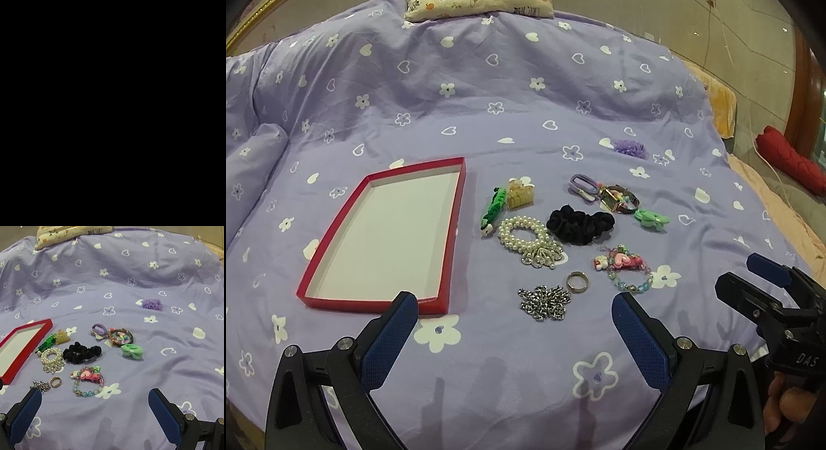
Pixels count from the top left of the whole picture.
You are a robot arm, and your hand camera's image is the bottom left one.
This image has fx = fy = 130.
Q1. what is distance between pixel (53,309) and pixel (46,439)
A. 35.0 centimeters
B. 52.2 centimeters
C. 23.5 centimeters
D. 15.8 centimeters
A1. B

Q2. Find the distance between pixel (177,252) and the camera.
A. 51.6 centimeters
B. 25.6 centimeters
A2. A

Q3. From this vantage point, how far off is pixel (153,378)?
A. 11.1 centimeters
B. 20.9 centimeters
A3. B

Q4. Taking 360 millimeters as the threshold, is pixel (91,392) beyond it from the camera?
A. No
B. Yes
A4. A

